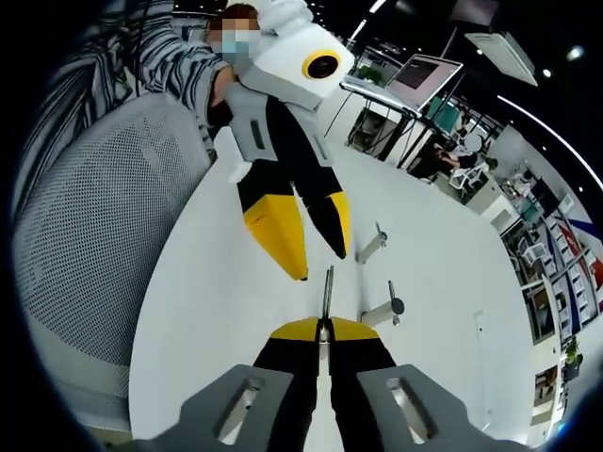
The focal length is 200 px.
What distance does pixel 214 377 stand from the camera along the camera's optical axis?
136mm

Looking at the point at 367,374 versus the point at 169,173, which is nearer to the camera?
the point at 367,374

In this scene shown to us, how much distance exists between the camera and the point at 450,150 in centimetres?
187.4

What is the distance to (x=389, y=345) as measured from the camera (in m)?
0.216

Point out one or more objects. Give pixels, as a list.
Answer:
- thin wire cotter pin [327,287]

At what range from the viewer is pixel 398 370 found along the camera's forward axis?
0.052 meters

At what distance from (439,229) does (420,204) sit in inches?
3.21

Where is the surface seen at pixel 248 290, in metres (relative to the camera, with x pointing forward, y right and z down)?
(0.206, -0.073, 0.067)

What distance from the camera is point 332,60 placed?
98 mm

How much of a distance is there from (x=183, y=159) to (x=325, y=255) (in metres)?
0.258

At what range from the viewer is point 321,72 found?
106 millimetres

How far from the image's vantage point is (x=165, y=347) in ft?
0.434

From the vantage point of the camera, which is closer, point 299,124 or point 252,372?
point 252,372

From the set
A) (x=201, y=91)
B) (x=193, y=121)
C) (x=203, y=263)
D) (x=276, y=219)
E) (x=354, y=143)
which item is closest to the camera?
(x=276, y=219)

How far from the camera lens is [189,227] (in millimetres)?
223

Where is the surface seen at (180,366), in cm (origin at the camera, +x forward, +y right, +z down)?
(12.7, -13.1, 13.4)

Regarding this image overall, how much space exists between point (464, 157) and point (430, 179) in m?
0.568

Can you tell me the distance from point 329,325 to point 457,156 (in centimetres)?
256.1
